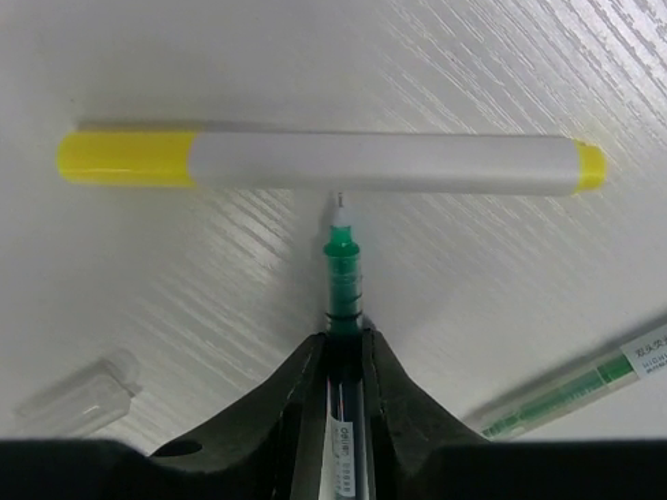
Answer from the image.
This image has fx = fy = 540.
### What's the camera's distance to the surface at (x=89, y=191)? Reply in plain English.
Close to 14.0 cm.

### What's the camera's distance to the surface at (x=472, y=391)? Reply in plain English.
Close to 15.5 cm.

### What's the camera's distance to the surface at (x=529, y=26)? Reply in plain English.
Close to 11.4 cm.

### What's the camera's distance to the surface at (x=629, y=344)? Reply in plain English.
Close to 14.1 cm.

